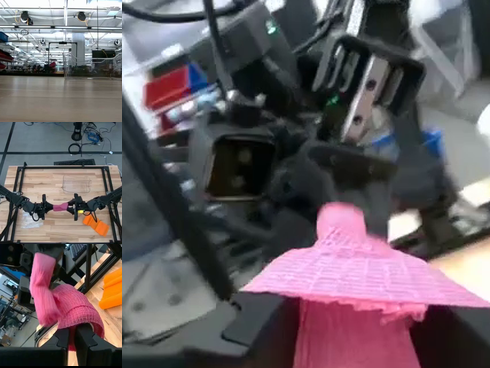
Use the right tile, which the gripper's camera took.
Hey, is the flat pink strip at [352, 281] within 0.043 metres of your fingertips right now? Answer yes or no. yes
